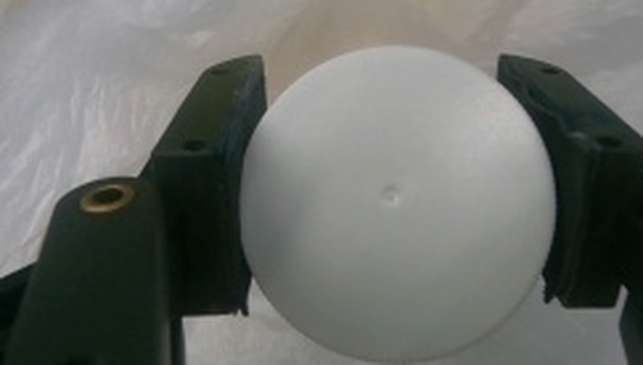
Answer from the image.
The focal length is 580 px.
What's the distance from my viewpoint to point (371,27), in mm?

204 millimeters

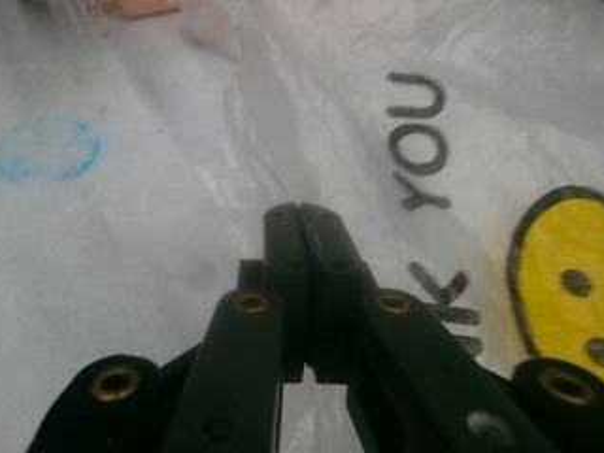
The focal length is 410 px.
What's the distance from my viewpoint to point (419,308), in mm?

73 millimeters

